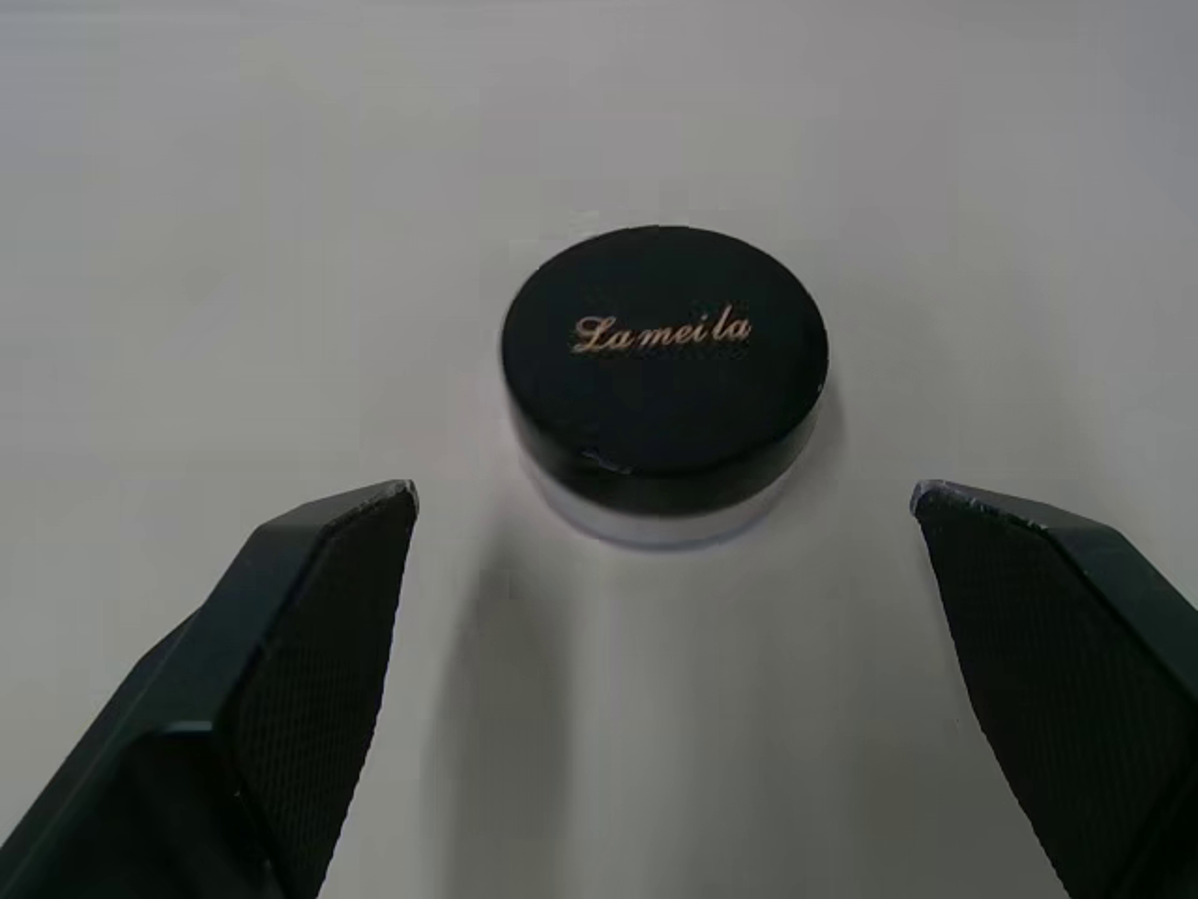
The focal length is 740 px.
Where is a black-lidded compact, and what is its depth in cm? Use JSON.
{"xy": [667, 347], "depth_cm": 11.8}
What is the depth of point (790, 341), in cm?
11.8
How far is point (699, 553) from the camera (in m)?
0.13
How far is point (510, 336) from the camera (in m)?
0.12
